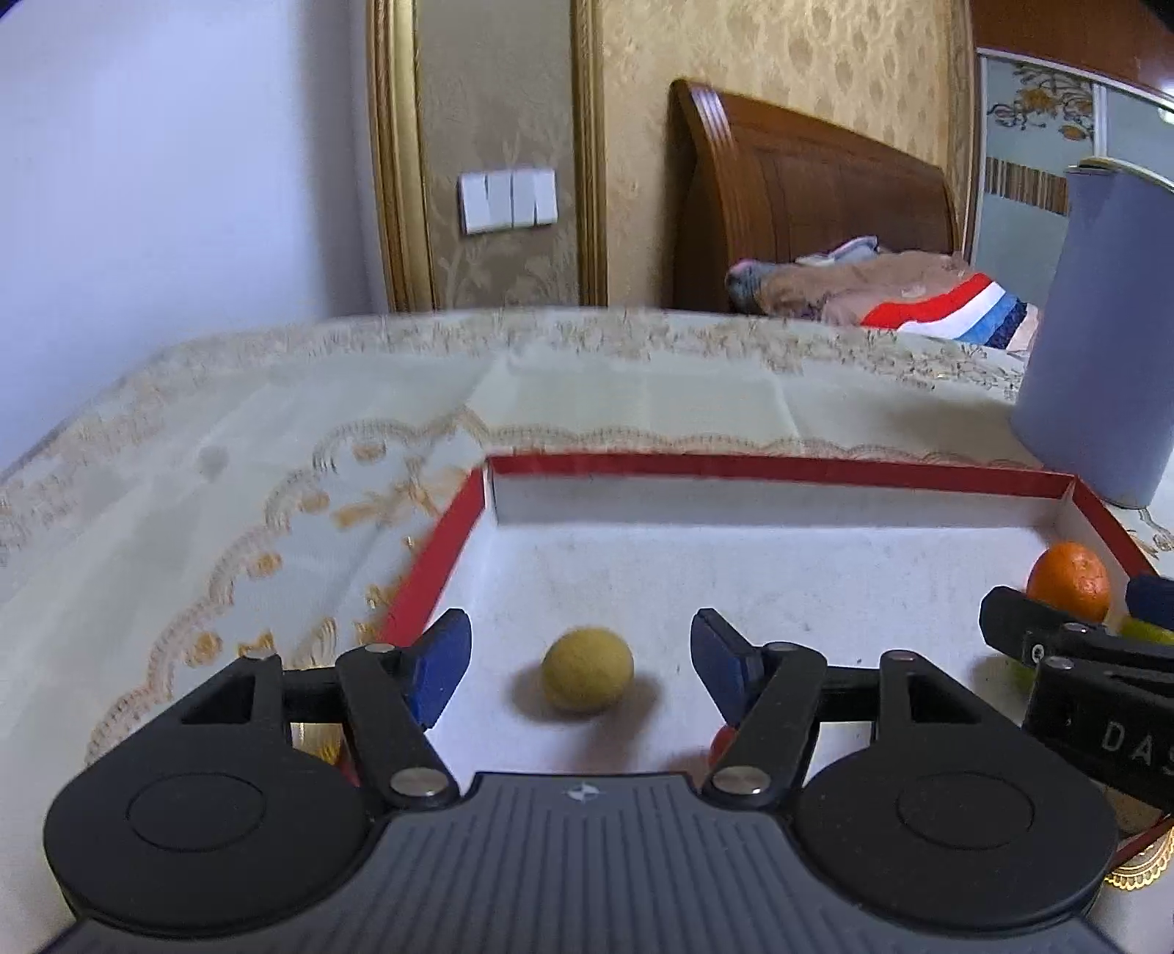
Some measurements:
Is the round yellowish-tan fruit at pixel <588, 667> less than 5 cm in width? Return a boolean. True
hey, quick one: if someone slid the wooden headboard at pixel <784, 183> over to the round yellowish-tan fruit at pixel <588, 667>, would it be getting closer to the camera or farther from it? Closer.
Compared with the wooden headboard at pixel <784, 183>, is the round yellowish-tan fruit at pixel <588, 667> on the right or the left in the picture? Left.
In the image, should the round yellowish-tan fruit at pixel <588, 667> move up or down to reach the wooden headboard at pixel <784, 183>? Up.
